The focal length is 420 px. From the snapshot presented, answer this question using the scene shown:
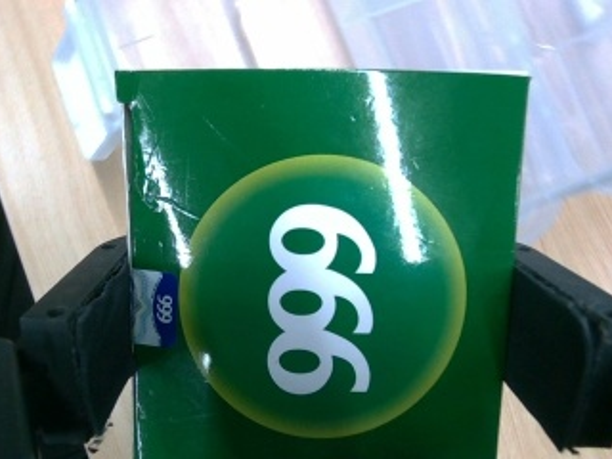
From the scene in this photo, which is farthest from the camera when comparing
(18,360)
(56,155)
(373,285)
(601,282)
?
(601,282)

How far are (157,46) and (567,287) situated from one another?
0.996 feet

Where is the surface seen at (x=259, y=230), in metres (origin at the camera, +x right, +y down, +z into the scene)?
(-0.009, 0.000, 0.078)

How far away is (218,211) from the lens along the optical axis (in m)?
0.077

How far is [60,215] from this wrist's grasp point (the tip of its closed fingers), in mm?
239

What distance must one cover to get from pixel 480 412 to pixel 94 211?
0.273 metres

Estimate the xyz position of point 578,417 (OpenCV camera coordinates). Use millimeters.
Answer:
(43, 30, 70)

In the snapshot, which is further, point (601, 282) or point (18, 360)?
point (601, 282)

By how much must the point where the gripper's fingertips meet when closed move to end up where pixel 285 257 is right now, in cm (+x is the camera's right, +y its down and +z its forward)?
(-0.3, -0.1, -3.4)

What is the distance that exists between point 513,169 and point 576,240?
0.284 m

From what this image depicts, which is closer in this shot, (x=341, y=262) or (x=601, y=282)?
(x=341, y=262)

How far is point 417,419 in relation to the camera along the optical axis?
0.276ft

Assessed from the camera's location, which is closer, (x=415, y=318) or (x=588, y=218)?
(x=415, y=318)

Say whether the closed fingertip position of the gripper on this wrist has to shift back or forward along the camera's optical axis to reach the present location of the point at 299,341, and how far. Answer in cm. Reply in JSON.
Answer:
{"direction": "back", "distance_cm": 3.2}

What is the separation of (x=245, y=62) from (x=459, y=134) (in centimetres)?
25.6

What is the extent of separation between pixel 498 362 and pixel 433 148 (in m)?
0.044

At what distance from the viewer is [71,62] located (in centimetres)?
22.9

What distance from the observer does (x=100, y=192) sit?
0.927 ft

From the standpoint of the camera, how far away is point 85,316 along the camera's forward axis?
0.063 meters

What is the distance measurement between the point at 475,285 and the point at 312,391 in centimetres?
3.7

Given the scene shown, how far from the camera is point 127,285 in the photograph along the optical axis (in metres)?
0.078

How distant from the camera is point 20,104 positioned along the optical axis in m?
0.281

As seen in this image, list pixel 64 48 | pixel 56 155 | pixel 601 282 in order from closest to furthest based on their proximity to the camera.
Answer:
pixel 64 48 < pixel 56 155 < pixel 601 282

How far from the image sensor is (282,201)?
0.254 feet

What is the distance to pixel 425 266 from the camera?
0.080 metres

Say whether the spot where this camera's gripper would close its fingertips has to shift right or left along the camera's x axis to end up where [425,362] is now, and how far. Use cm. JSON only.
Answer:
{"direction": "right", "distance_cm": 2.4}

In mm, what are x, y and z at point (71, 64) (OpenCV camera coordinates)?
(-136, -96, 229)
